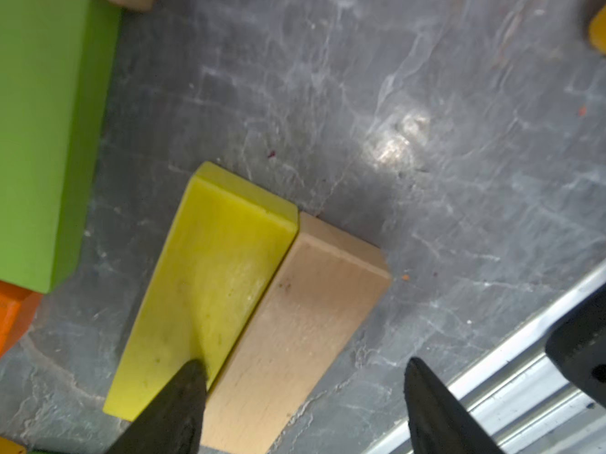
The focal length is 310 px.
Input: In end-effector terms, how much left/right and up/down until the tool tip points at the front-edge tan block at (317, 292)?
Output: Correction is 0 in to the right and 1 in up.
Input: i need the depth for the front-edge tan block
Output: That's 3 in.
